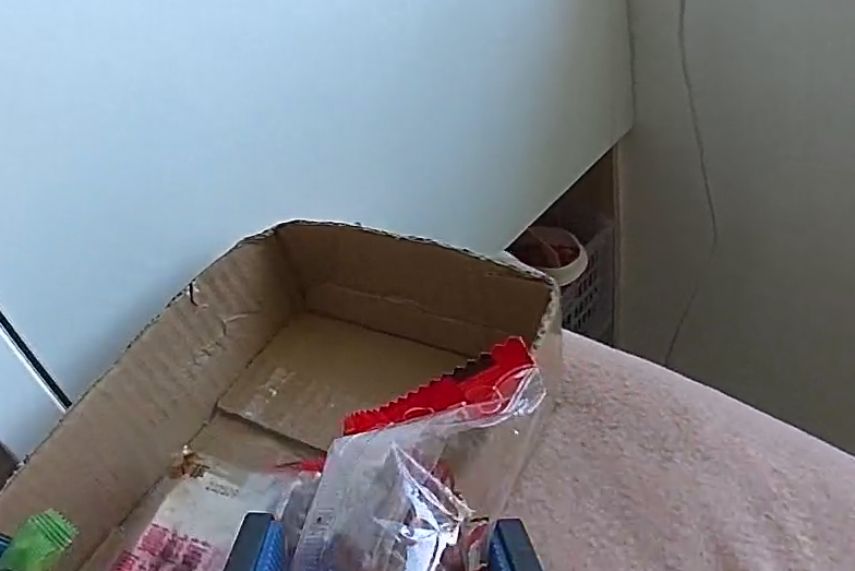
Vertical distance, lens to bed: 24.2 centimetres
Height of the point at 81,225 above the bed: 10.5 centimetres
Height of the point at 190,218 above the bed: 6.9 centimetres
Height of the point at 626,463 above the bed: 0.0 centimetres
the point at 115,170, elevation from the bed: 11.9 centimetres
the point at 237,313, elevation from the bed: 3.1 centimetres
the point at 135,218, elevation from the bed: 9.0 centimetres
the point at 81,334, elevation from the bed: 5.5 centimetres
